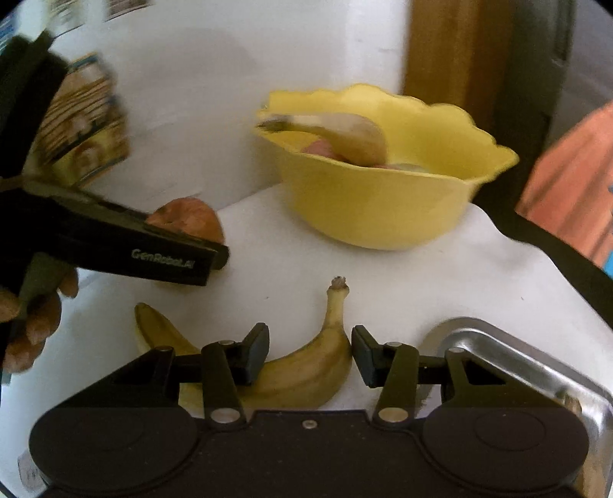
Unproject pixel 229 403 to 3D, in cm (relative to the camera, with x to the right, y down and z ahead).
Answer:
(-1.9, 3.3, 6.0)

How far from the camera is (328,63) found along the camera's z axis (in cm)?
26.7

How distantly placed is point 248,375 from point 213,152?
0.214 meters

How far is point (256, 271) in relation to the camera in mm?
219

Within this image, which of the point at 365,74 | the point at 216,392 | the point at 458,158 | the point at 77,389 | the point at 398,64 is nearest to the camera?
the point at 216,392

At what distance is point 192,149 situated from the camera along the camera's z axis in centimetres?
22.2

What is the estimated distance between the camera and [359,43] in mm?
266

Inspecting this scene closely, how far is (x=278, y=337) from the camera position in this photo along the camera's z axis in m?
0.180

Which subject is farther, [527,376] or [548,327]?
[548,327]

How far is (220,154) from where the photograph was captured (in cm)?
24.6

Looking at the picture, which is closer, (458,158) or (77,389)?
(77,389)

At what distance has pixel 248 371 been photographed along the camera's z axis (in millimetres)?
95

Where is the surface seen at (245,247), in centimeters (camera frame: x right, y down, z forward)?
(-5.4, -1.5, 23.7)

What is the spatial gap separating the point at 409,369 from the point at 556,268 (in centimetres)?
27.4

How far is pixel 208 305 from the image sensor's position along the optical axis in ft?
0.646

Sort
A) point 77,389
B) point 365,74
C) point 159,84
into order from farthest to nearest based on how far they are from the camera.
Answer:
point 365,74, point 159,84, point 77,389

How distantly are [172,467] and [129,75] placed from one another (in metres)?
0.230

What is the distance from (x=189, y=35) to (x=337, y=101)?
17.1 cm

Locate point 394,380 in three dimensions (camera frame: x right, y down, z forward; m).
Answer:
(0.023, 0.031, 0.071)

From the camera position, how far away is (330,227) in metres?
0.215

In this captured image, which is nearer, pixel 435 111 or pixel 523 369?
pixel 523 369

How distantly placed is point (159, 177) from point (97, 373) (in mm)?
165

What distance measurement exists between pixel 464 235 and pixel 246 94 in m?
0.247
